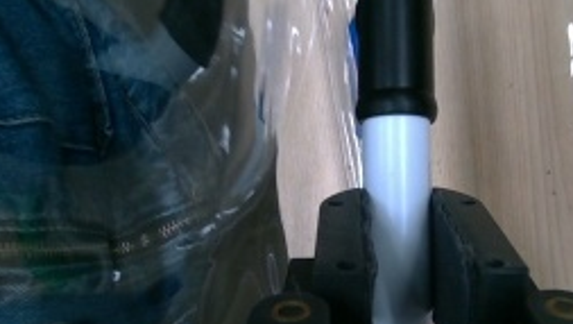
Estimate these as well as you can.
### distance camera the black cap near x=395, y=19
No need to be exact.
Close to 11 cm.

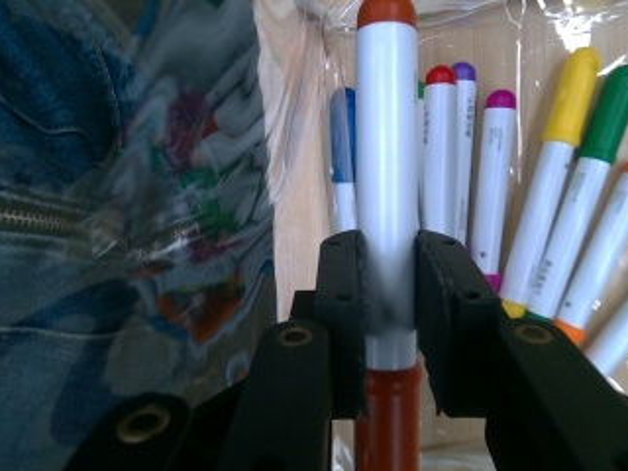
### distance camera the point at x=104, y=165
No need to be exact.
Close to 24 cm.

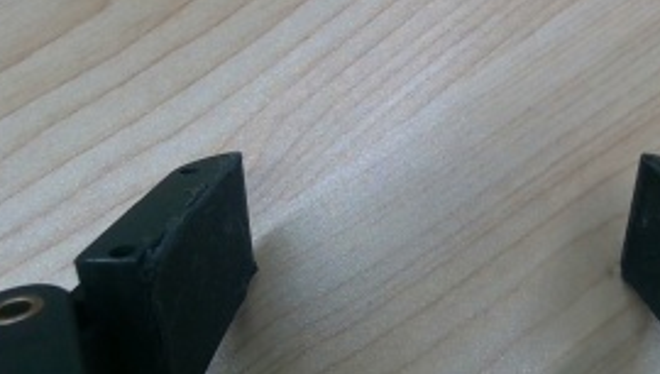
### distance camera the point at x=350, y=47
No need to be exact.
Close to 13 cm.

